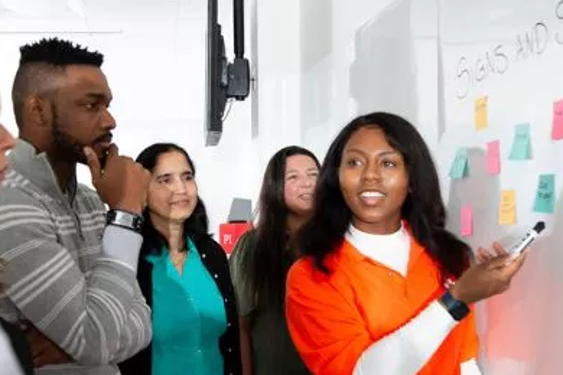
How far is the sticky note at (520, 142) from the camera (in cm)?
158.9
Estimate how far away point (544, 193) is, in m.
1.504
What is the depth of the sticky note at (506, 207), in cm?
167.7
